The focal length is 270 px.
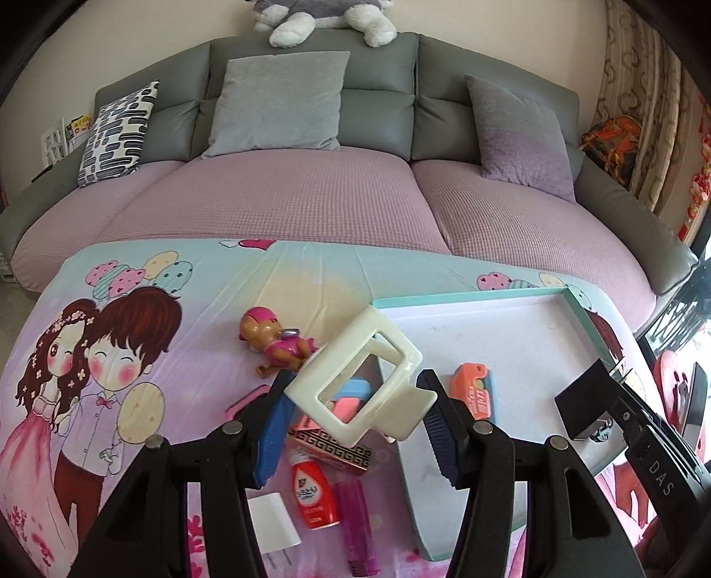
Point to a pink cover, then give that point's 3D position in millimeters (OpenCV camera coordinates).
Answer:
[285,200], at (-123, -187, 448)

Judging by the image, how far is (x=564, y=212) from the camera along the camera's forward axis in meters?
0.572

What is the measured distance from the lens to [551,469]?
0.052 m

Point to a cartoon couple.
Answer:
[102,356]

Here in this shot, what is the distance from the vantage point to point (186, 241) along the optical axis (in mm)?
354

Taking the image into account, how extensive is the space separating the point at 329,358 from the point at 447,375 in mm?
172

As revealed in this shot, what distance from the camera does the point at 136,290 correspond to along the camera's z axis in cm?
27.1

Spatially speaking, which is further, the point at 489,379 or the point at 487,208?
the point at 487,208

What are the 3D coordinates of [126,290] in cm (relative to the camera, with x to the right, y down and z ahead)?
(-30.2, -2.2, 26.8)

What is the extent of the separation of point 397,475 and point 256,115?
0.824m

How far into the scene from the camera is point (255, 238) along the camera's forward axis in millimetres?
387

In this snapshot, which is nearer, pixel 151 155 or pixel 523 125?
pixel 523 125

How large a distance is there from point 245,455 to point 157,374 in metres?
0.212

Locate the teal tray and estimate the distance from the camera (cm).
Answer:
(462, 298), 27.5 cm

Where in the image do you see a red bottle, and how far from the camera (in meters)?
(313, 494), 0.153 meters

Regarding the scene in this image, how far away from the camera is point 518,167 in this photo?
61.9cm

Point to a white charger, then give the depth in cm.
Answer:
[273,529], 12.8 cm

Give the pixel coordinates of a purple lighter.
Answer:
(356, 520)

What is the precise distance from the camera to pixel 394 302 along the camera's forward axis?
26.2 cm

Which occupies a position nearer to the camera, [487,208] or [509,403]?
[509,403]

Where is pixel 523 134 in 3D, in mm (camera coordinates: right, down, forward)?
(515, -521, 590)

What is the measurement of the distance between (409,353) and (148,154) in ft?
3.759

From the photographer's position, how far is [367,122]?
707 mm
